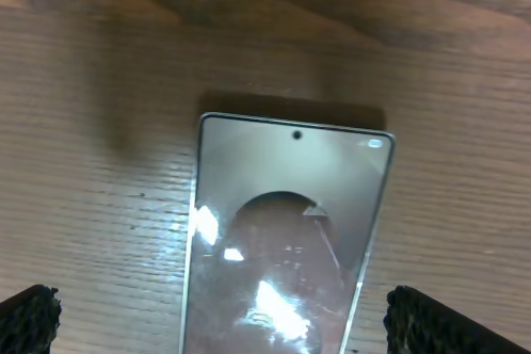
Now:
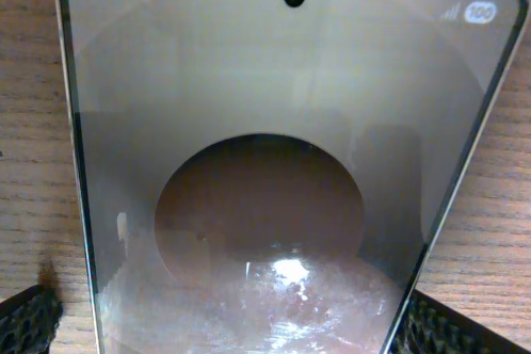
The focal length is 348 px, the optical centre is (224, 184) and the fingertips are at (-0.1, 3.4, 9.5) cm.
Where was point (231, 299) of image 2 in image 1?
[264, 278]
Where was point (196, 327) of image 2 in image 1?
[243, 297]
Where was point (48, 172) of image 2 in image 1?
[168, 205]
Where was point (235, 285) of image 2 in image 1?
[267, 270]
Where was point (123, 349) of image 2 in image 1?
[197, 312]
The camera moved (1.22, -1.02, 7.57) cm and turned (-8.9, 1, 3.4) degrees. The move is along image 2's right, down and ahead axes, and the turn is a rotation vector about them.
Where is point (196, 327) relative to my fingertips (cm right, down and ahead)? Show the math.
Same point in image 1: (243, 297)
Lens distortion: small
Without the rotation = (243, 297) rotated by (8.9, -1, -3.4) degrees = (241, 239)
Parallax in y = 239 - 327 = -88 px
Pixels from centre = 239 - 184 = 55 px
Depth = (focal length * move down - pixels from centre * move ahead) / parallax = (348 * (-1.02) - 55 * 7.57) / (-88) = (-354.96 - 416.35) / (-88) = -771.31 / (-88) = 8.8 cm
Right of the camera = (x - centre x) * depth / focal length = (196 - 224) * 8.8 / 348 = -0.7 cm
Down from the camera = (y - centre y) * depth / focal length = (327 - 184) * 8.8 / 348 = 3.6 cm
From the fingertips = (right, down, depth) - fingertips = (-0.7, 3.6, 8.8) - (-0.1, 3.4, 9.5) = (-0.6, 0.2, -0.7) cm
Between the fingers? yes
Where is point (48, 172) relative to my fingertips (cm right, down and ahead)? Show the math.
Same point in image 1: (168, 205)
Lens distortion: small
Without the rotation = (168, 205) rotated by (8.9, -1, -3.4) degrees = (161, 154)
Parallax in x = 161 - 48 = 113 px
Pixels from centre = 161 - 224 = -63 px
Depth = (focal length * move right - pixels from centre * move ahead) / parallax = (348 * 1.22 - (-63) * 7.57) / 113 = (424.56 - (-476.91)) / 113 = 901.47 / 113 = 8.0 cm
Right of the camera = (x - centre x) * depth / focal length = (48 - 224) * 8.0 / 348 = -4.0 cm
Down from the camera = (y - centre y) * depth / focal length = (172 - 184) * 8.0 / 348 = -0.3 cm
From the fingertips = (right, down, depth) - fingertips = (-4.0, -0.3, 8.0) - (-0.1, 3.4, 9.5) = (-3.9, -3.7, -1.5) cm
Between the fingers? no
